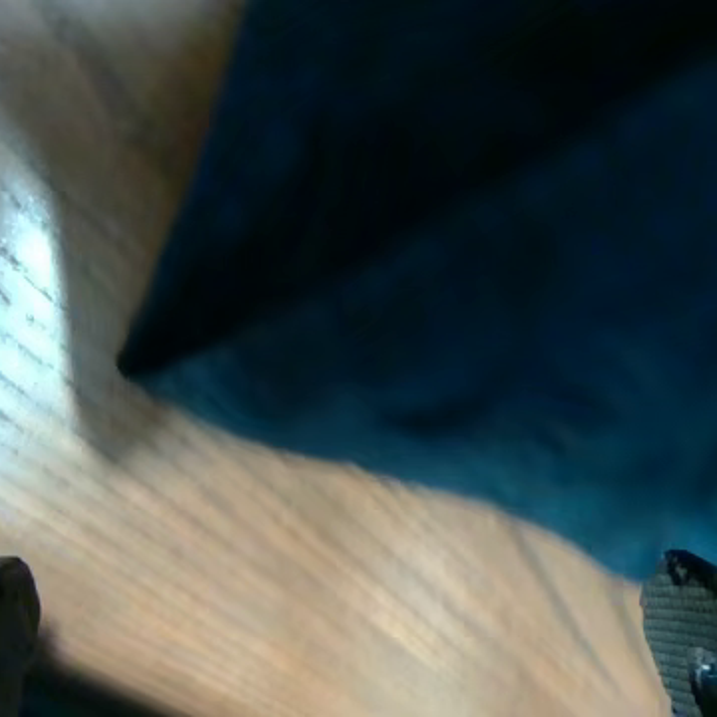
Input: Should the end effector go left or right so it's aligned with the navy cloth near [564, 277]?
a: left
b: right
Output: b
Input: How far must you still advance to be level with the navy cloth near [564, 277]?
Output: 10 mm
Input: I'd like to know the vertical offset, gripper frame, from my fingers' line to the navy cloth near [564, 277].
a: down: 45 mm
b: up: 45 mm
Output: b
